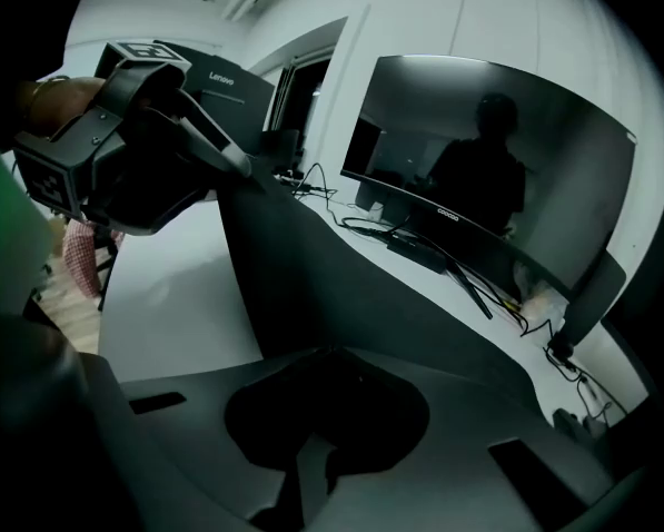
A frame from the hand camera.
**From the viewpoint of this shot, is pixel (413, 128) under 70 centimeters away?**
yep

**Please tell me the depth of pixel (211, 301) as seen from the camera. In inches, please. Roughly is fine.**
5 inches.

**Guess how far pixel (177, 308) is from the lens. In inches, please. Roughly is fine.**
Pixel (177, 308) sits about 4 inches away.

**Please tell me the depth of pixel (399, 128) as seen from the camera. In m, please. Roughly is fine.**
Looks like 0.30 meters.

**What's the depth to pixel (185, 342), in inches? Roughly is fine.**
Its depth is about 4 inches.

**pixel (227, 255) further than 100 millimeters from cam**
yep

